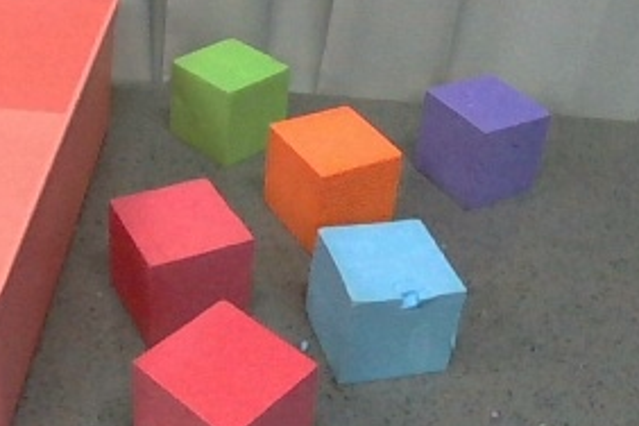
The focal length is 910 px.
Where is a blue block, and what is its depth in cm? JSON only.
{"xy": [386, 293], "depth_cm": 44.0}
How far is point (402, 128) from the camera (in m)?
0.696
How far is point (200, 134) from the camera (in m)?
0.647
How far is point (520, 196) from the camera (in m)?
0.626
